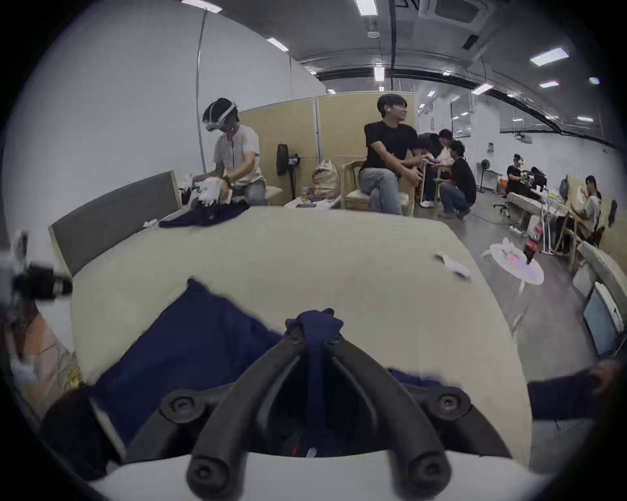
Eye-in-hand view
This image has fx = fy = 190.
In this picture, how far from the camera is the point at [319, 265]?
507mm

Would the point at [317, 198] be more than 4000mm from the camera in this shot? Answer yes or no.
no

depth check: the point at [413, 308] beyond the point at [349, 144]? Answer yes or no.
no

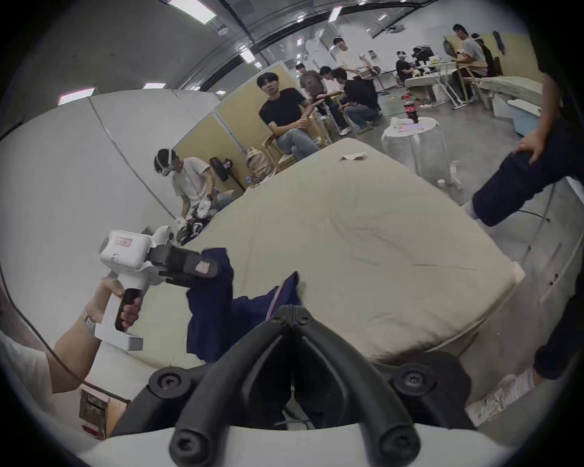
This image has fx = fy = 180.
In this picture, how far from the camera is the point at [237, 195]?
2151mm

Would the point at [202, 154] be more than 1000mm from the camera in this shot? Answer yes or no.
yes

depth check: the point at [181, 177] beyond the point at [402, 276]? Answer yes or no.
yes

